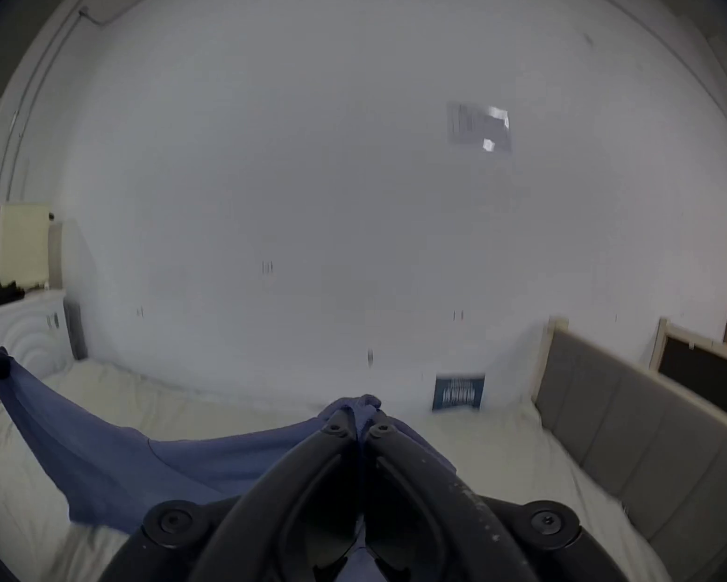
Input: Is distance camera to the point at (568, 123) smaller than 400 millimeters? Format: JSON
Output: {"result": false}
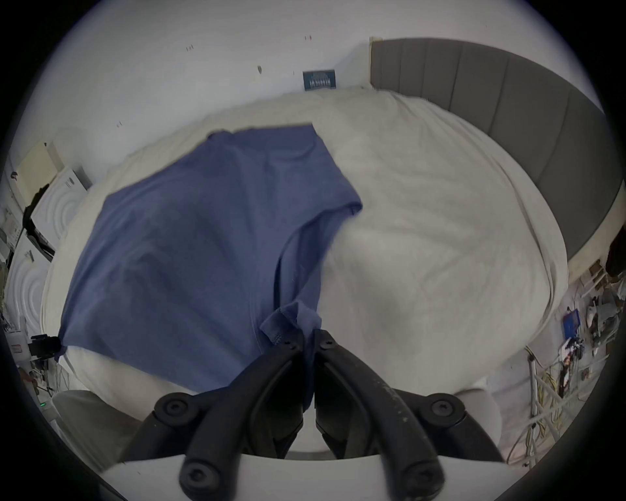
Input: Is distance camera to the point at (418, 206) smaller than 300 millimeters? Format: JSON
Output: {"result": true}
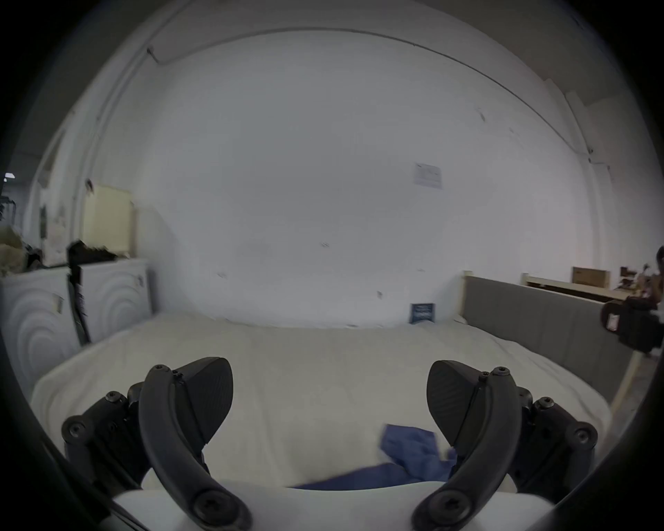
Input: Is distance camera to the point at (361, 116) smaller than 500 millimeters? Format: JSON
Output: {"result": false}
